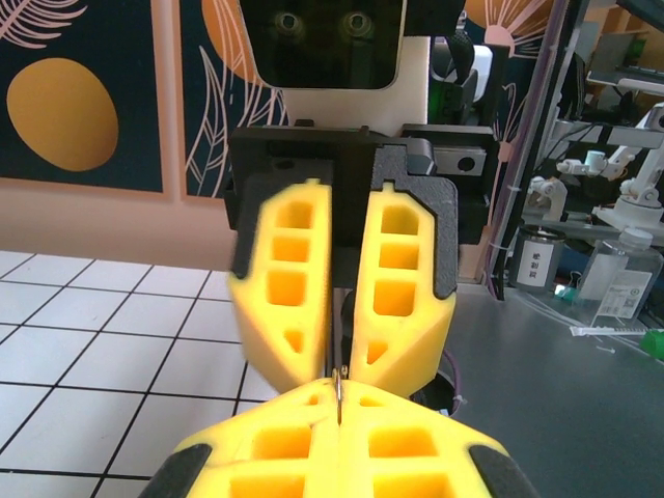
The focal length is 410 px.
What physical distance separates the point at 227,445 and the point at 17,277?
0.733m

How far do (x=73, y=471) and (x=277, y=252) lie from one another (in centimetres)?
37.9

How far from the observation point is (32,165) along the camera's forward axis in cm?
70.8

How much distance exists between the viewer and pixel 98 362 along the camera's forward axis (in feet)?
1.592

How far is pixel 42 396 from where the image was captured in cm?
43.1

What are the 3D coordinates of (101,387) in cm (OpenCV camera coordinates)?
(-25.4, 15.1, 45.1)

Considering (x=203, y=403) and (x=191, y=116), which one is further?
(x=191, y=116)

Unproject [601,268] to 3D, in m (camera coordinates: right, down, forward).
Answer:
(0.445, 0.028, 0.668)

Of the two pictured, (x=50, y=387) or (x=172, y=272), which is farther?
(x=172, y=272)

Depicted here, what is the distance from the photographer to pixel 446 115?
0.246 metres

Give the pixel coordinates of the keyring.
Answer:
(339, 387)

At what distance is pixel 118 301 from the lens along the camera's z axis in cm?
60.4

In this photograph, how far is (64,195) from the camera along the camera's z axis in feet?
2.392

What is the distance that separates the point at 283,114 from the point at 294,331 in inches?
24.48

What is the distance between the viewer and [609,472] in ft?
1.384

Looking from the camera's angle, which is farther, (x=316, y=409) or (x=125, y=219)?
(x=125, y=219)

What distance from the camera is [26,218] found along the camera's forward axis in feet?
2.434

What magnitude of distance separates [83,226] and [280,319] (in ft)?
2.568
